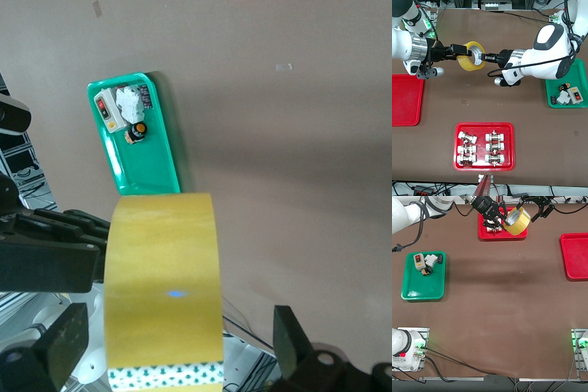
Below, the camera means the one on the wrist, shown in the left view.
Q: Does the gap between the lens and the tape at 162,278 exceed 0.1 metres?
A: yes
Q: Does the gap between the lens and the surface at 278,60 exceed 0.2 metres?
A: yes
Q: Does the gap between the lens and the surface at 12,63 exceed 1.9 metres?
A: no
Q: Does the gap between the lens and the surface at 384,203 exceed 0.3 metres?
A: yes
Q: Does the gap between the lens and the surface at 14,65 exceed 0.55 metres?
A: yes
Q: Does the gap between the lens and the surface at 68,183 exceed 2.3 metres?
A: no
